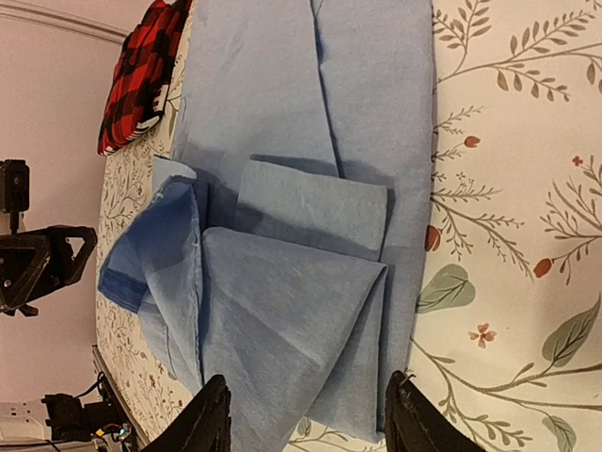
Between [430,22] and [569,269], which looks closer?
[569,269]

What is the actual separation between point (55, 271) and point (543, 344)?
0.398m

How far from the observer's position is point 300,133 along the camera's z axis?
0.555 ft

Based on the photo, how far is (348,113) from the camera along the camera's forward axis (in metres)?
0.153

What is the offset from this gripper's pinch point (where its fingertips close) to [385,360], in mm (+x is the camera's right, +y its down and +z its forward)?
(37, 11, 44)

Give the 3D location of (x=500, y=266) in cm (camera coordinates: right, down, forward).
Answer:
(8.1, 1.7, 11.3)

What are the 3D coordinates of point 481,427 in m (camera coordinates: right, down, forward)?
(0.080, 0.091, 0.108)

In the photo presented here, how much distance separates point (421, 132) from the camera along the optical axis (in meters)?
0.131

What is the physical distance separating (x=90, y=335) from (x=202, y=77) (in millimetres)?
694

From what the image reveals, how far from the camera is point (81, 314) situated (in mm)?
612

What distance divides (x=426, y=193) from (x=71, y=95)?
0.729 metres

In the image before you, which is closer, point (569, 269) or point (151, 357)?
point (569, 269)

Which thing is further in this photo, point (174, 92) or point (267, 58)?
point (174, 92)

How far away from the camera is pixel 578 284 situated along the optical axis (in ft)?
0.294

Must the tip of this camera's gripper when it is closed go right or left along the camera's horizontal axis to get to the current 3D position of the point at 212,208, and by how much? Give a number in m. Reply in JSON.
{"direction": "left", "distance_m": 0.069}

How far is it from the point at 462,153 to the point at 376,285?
69 mm

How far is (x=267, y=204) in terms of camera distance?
181 millimetres

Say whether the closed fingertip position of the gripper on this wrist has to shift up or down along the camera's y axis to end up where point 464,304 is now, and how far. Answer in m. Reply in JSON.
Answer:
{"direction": "up", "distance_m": 0.018}

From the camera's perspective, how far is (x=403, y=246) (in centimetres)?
13.5

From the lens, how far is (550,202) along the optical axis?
100mm

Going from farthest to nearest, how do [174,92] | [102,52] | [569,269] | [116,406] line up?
1. [102,52]
2. [116,406]
3. [174,92]
4. [569,269]

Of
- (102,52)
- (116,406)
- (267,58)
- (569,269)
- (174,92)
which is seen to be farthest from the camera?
(102,52)

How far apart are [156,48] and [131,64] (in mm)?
82

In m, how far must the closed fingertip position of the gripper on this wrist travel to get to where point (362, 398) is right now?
0.058

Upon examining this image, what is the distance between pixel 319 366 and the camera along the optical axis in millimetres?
133

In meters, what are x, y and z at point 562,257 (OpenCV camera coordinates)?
(0.100, 0.013, 0.096)

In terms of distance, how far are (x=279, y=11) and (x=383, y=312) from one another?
0.660ft
